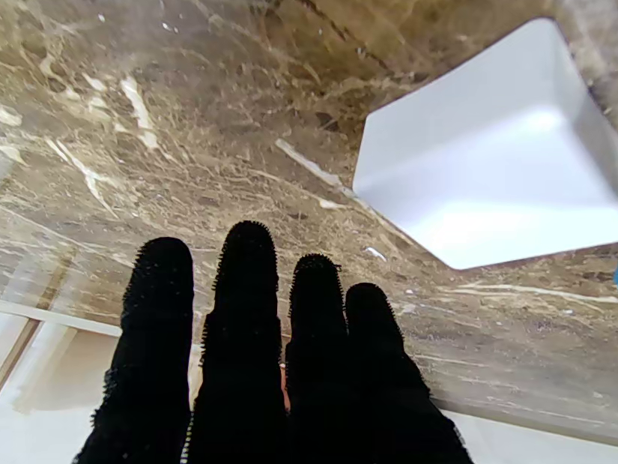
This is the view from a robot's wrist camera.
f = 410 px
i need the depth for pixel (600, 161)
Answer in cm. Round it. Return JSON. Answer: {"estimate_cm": 9}
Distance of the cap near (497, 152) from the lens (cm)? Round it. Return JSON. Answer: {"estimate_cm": 9}
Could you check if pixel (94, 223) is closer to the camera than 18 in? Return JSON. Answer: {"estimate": true}
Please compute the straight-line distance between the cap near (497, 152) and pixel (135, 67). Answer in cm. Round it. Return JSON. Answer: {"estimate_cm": 12}
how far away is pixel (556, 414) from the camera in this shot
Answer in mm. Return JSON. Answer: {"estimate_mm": 449}
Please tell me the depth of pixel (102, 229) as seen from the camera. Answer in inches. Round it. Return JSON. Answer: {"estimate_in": 11}
